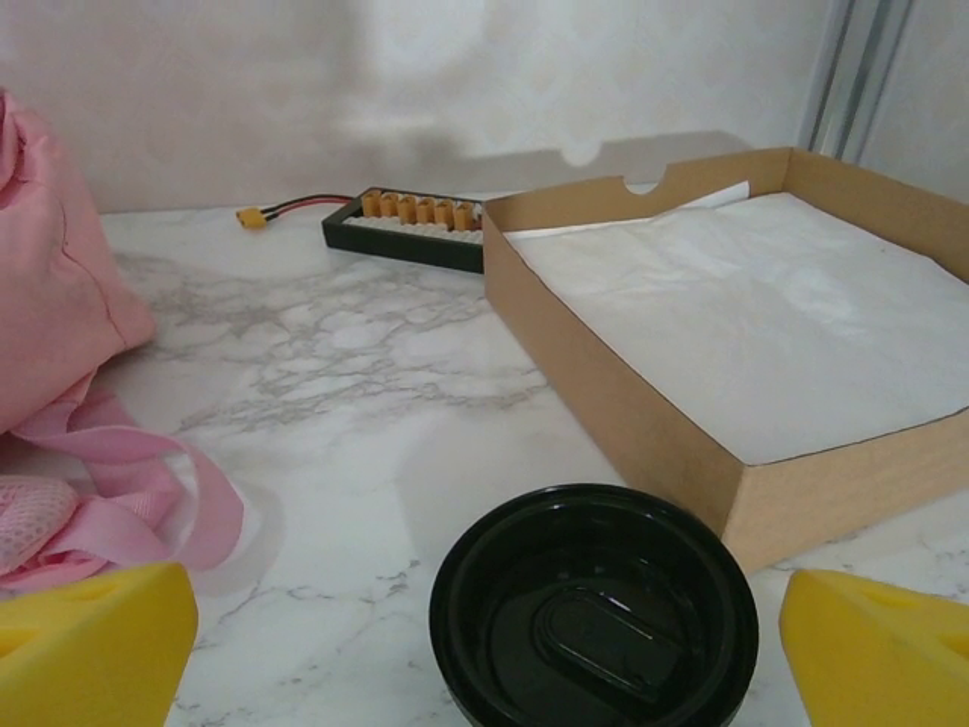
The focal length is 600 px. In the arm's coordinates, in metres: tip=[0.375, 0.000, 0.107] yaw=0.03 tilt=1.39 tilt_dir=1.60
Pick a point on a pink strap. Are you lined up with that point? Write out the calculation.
Pink strap: pixel (65, 420)
Spot straight below the gripper: below the image
Error right in the image ≈ -0.186 m
Error up in the image ≈ 0.140 m
Image right, in the arm's axes = (cos(yaw), sin(yaw)) = (cos(0.03), sin(0.03)) = (1.000, 0.030)
Image up, in the arm's axes = (-sin(yaw), cos(yaw)) = (-0.030, 1.000)
Move = error right * image right + error up * image up = -0.186 * (1.000, 0.030) + 0.140 * (-0.030, 1.000) = (-0.190, 0.134) m
New position = tip + move = (0.375, 0.000) + (-0.190, 0.134) = (0.185, 0.134) m
Distance to move = sqrt((-0.190)^2 + 0.134^2) = 0.232 m
Lined up (within 0.02 m)? 0.232 >= 0.02, so no
